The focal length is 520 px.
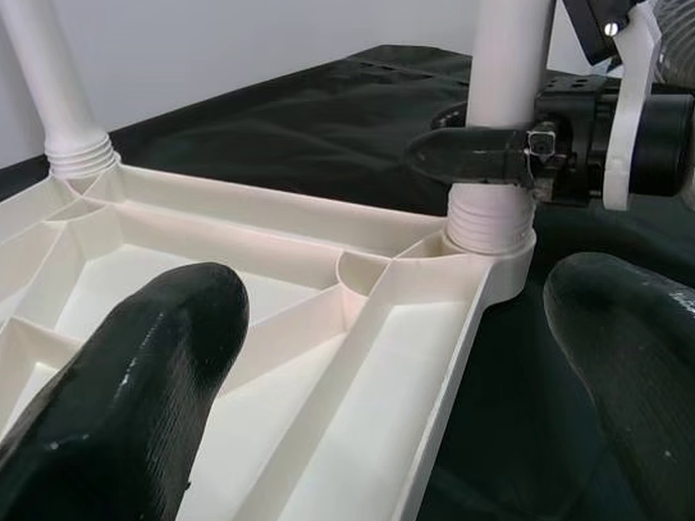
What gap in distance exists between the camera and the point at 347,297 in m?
0.264

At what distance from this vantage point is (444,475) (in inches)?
8.26

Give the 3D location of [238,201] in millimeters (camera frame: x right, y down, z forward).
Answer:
(-69, -37, 327)

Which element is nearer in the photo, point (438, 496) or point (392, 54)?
point (438, 496)

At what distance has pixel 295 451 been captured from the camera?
19.7 cm

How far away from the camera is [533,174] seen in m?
0.236

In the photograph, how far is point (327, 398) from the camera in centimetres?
21.6

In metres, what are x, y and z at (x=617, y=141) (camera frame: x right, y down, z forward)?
(0.115, -0.051, 0.217)

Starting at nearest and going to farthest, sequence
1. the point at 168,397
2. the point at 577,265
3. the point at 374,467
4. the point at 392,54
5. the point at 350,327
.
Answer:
the point at 168,397, the point at 577,265, the point at 374,467, the point at 350,327, the point at 392,54

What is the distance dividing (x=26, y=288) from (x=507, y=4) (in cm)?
28.8

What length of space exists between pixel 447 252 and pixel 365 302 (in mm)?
59

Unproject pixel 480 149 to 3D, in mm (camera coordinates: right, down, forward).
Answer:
(62, -52, 241)

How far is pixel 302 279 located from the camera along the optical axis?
0.296 metres

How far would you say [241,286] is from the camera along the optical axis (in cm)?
9.9

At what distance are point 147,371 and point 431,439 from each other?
14.9 cm

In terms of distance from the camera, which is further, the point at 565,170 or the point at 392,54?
the point at 392,54

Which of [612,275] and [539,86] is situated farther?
[539,86]

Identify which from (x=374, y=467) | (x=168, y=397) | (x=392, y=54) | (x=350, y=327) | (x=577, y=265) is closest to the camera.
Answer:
(x=168, y=397)

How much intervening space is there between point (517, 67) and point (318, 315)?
149 mm

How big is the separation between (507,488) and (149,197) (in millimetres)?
287

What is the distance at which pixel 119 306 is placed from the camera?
7.5cm

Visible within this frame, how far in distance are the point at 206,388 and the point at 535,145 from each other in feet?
0.640

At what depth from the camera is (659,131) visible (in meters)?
0.214
